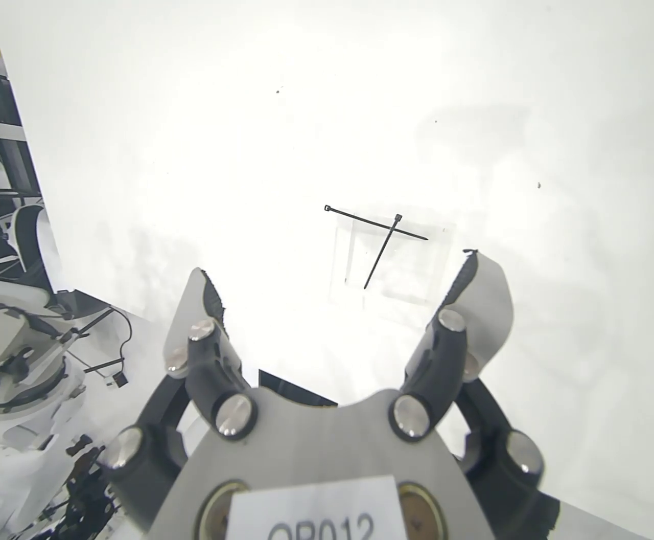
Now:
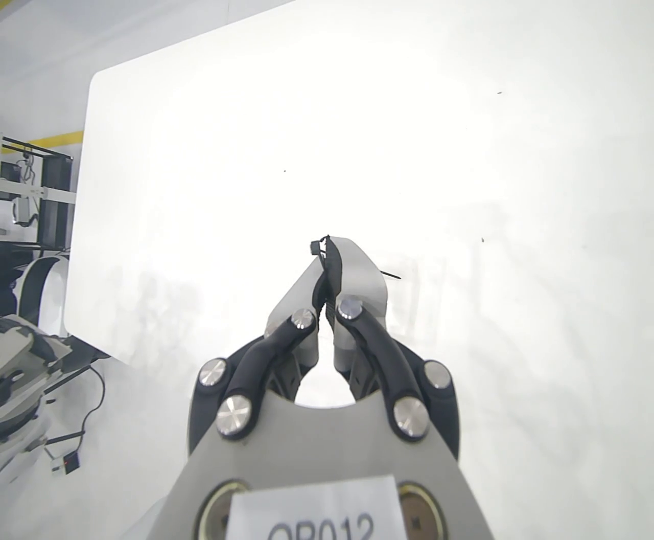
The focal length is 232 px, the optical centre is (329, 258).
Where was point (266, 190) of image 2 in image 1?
[256, 119]
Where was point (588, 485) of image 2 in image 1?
[597, 423]
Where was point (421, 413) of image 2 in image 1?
on the gripper
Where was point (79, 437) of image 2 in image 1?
[121, 363]
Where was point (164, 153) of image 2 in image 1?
[113, 67]
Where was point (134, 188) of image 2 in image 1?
[89, 122]
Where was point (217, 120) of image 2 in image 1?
[173, 9]
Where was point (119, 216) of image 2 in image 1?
[84, 160]
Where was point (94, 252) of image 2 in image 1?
[70, 205]
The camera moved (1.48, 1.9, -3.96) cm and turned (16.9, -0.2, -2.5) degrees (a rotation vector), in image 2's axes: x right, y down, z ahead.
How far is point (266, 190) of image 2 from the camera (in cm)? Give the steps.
In image 1: (256, 119)
Lens distortion: small
With the camera's turn undone = (256, 119) rotated by (-16.9, 0.2, 2.5) degrees = (269, 198)
Shift in y = 198 − 190 = 8 px, too small to triangulate
Depth ≈ 31.6 cm
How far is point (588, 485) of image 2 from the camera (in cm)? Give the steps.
In image 1: (597, 423)
Lens distortion: too large to triangulate
Depth ≈ 18.8 cm
